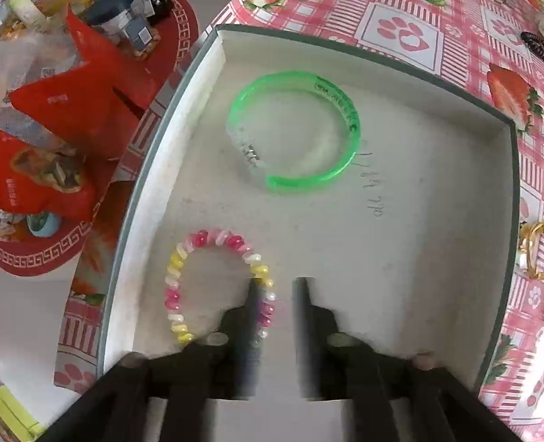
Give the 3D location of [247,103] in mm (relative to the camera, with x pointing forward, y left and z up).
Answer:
(157, 15, 72)

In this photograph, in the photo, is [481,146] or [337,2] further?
[337,2]

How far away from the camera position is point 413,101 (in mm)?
154

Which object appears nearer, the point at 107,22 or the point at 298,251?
the point at 298,251

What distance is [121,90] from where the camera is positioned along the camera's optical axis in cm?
30.9

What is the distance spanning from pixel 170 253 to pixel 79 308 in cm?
8.1

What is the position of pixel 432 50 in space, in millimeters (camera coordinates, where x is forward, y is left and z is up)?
(175, -138, 147)

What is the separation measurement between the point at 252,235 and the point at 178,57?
1.435 feet

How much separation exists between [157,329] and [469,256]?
0.201 meters

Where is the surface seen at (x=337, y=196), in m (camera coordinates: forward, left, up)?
(0.153, -0.037, 0.014)

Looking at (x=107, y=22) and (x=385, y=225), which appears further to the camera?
(x=107, y=22)

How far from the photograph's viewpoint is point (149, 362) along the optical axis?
0.224 ft

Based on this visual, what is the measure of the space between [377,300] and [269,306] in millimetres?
61

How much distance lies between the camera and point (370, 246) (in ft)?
0.488

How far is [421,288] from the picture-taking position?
0.472 ft

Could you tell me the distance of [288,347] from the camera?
14.3cm

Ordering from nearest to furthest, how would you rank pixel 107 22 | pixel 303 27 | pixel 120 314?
pixel 120 314 < pixel 303 27 < pixel 107 22

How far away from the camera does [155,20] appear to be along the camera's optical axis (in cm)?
43.0

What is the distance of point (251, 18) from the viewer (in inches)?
7.05

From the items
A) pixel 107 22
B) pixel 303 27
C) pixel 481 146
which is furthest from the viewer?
pixel 107 22

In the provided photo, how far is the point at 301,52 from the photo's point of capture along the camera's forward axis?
148 millimetres

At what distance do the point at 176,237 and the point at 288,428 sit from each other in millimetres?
136

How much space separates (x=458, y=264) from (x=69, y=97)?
1.322 feet
